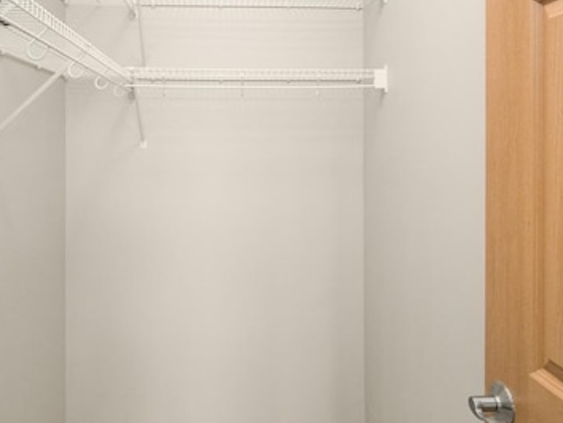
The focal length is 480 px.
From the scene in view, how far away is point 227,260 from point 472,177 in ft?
4.19

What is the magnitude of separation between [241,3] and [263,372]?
5.54ft

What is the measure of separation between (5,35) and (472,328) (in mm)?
1664

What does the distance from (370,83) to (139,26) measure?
1063 millimetres

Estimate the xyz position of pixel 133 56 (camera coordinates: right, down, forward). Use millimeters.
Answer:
(-691, -720, 2156)

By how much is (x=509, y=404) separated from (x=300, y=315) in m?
1.54

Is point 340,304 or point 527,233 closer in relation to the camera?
point 527,233

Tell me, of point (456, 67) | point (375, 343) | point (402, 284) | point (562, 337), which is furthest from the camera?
point (375, 343)

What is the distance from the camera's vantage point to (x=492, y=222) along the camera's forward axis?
2.87 feet

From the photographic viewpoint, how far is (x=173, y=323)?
7.45 ft

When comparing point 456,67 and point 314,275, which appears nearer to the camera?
point 456,67

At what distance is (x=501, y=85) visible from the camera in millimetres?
822

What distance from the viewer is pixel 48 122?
1928 millimetres

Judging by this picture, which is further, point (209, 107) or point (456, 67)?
point (209, 107)

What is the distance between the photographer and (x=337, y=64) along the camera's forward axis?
227cm

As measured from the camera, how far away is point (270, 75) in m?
2.08

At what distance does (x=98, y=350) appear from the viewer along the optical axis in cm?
224

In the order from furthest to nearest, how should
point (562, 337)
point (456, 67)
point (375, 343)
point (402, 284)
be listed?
point (375, 343), point (402, 284), point (456, 67), point (562, 337)

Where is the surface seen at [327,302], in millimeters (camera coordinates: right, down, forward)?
(213, 426, 2348)

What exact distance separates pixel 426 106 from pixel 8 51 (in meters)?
1.38

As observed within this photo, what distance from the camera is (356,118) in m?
2.29

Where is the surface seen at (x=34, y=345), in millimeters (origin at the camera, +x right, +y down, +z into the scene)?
(-965, 519, 1854)

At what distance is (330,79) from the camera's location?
6.76 feet
